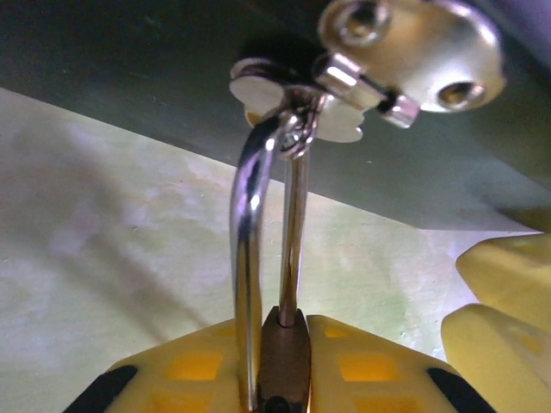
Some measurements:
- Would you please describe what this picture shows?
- A close-up shows yellow gripper fingers below a curved, shiny metal rod that reaches up to a metal latch on a dark object, with a pale mottled surface behind.
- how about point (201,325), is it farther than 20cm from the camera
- No
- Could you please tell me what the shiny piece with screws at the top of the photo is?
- It is a metal hasp or latch fixed to a dark surface.
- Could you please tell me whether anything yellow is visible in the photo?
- Yes, there is something yellow in view.
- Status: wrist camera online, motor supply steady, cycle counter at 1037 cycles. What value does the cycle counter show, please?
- 1037 cycles
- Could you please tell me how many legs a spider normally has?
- Eight legs
